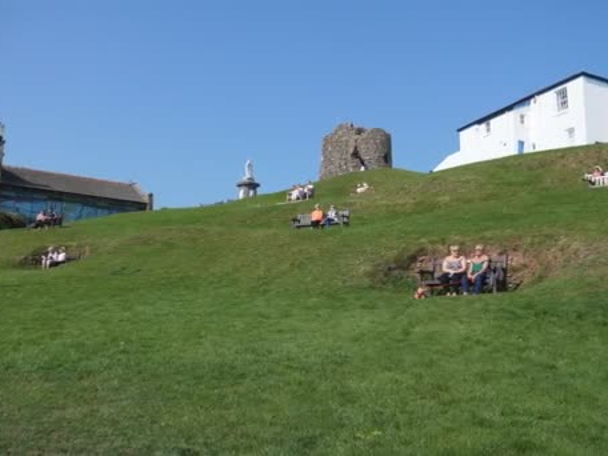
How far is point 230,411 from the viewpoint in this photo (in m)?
8.68

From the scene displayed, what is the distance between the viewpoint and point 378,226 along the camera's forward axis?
89.1 ft

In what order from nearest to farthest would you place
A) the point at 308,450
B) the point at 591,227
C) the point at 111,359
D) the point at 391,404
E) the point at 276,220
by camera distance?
the point at 308,450, the point at 391,404, the point at 111,359, the point at 591,227, the point at 276,220

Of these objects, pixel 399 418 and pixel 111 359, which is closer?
pixel 399 418

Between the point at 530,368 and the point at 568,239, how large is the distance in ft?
33.3

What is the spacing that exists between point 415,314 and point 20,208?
196 ft

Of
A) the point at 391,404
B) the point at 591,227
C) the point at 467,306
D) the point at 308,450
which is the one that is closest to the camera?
the point at 308,450

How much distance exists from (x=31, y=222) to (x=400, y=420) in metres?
59.2

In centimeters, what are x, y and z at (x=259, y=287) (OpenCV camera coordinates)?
(-134, 178, 1987)

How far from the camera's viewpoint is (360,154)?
71.4m

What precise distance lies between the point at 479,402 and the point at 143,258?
20349 mm

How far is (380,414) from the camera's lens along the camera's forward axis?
8.38 metres

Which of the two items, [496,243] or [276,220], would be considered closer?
[496,243]

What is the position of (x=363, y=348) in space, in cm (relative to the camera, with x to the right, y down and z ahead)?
(106, 216, 1175)

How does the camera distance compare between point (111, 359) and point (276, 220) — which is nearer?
point (111, 359)

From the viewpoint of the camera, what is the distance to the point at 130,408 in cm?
881

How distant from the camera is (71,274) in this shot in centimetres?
2496

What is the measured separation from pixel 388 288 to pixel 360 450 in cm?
1216

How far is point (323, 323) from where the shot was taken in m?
14.2

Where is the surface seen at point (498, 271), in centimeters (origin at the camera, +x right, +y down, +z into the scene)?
(536, 120, 1797)

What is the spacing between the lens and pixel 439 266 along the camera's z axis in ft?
63.2

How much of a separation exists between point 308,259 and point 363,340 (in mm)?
10090

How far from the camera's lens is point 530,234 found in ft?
66.9
